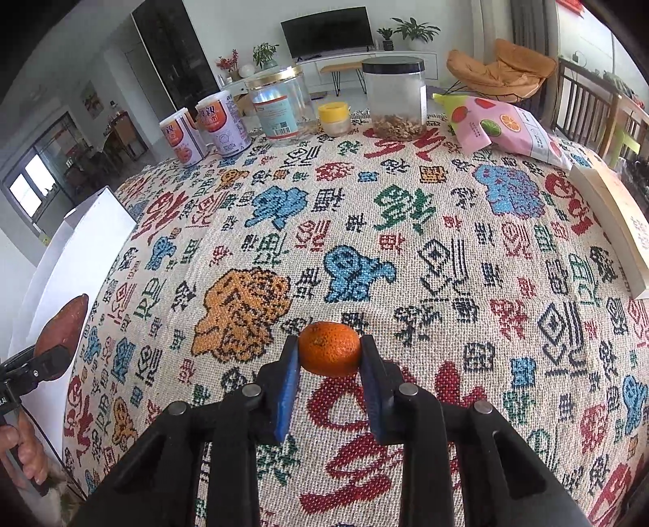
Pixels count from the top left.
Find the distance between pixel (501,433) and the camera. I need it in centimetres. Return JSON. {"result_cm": 4.9}
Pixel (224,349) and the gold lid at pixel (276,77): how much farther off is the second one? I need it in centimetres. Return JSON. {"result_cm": 7.5}
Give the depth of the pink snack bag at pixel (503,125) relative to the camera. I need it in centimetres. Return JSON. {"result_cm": 21.3}
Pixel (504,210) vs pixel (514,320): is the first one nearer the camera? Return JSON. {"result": false}
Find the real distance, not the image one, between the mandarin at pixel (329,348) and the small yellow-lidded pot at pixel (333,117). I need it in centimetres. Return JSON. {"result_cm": 33.4}
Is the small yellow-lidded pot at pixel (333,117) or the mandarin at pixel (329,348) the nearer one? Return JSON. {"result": "mandarin"}
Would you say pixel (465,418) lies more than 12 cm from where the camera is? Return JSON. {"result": false}
